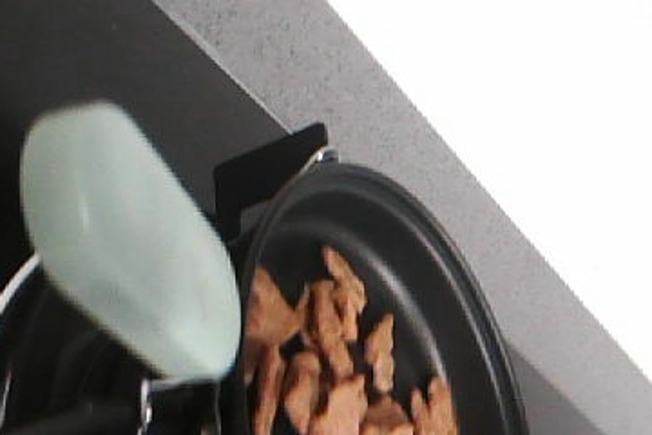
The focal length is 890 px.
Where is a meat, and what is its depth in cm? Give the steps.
Position in the image: (379, 341)
Opposite edges: (379, 321), (379, 390)
Span in the image = 390 - 321 = 69 px
Real span: about 2.3 cm
Depth = focal length * real span / span in the image = 890 * 2.3 / 69 = 29.7 cm
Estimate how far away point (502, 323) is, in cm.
55.8
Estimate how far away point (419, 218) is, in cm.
30.5
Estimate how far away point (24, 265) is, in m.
0.27
